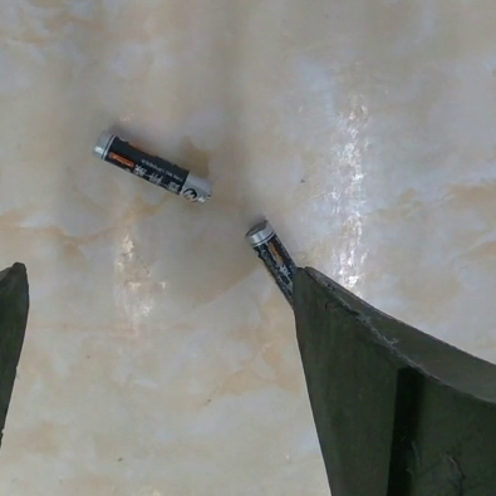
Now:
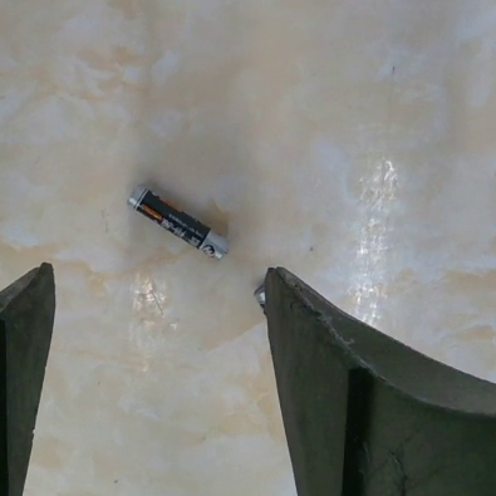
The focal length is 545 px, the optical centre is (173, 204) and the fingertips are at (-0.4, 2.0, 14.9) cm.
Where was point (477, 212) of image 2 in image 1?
[477, 118]
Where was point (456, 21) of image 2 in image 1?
out of view
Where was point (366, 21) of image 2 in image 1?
out of view
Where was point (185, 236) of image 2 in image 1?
[163, 182]
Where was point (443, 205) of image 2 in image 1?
[440, 114]
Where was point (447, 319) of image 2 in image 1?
[456, 239]
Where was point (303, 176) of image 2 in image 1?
[284, 100]
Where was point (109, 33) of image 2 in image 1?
out of view
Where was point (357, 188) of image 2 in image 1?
[345, 107]
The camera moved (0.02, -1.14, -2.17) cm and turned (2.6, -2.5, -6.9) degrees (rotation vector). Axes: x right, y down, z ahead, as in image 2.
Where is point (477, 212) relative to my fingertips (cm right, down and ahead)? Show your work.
Match in image 1: (477, 118)
Lens distortion: small
With the camera's turn undone = (477, 118) rotated by (-2.6, 2.5, 6.9) degrees = (514, 180)
Disparity in x = 514 - 477 = 37 px
Pixels from centre = 514 - 173 = 341 px
Depth = (focal length × move right - pixels from centre × move ahead) / disparity = (545 × 0.02 - 341 × (-2.17)) / 37 = (10.9 - (-739.97)) / 37 = 750.87 / 37 = 20.3 cm
Right of the camera = (x - centre x) × depth / focal length = (477 - 173) × 20.3 / 545 = 11.3 cm
Down from the camera = (y - centre y) × depth / focal length = (212 - 204) × 20.3 / 545 = 0.3 cm
From the fingertips = (right, down, depth) - fingertips = (11.3, 0.3, 20.3) - (-0.4, 2.0, 14.9) = (11.7, -1.7, 5.4) cm
Would the fingertips close on that exact spot? no
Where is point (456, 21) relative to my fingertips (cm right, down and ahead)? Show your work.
Match in image 1: out of view, so can't triangulate
Depth ≈ 19.5 cm
Right of the camera = (x - centre x) × depth / focal length = (456 - 173) × 19.5 / 545 = 10.1 cm
Down from the camera = (y - centre y) × depth / focal length = (21 - 204) × 19.5 / 545 = -6.5 cm
From the fingertips = (right, down, depth) - fingertips = (10.1, -6.5, 19.5) - (-0.4, 2.0, 14.9) = (10.5, -8.5, 4.6) cm
Would the fingertips close on that exact spot? no
